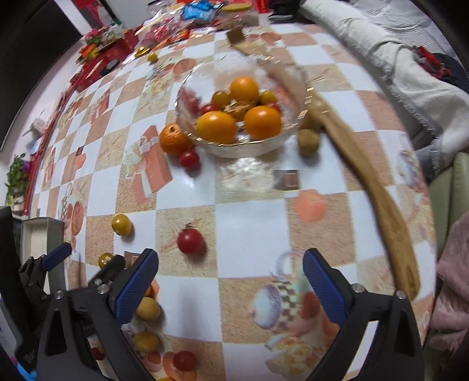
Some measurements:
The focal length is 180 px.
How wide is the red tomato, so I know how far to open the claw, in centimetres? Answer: 2.3
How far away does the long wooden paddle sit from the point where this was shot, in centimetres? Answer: 13.2
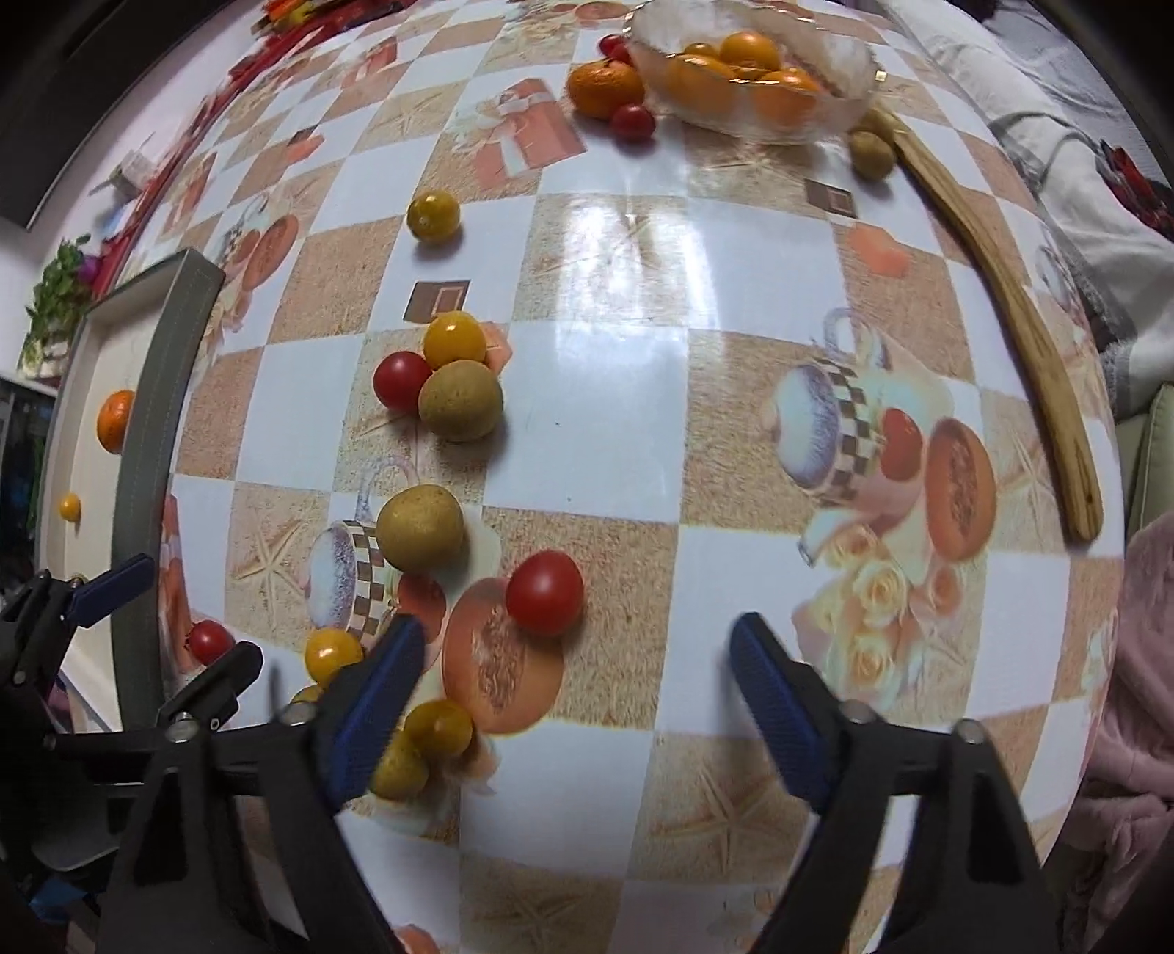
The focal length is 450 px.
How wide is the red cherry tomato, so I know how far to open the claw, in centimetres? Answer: 2.2
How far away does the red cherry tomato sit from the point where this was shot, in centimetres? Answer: 12.1
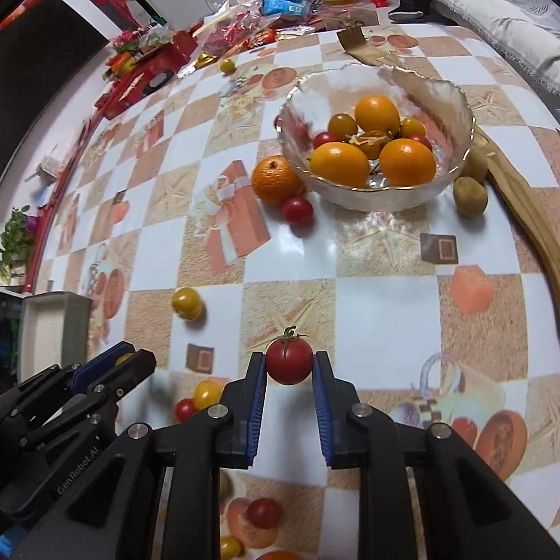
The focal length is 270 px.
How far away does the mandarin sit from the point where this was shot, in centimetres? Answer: 16.1
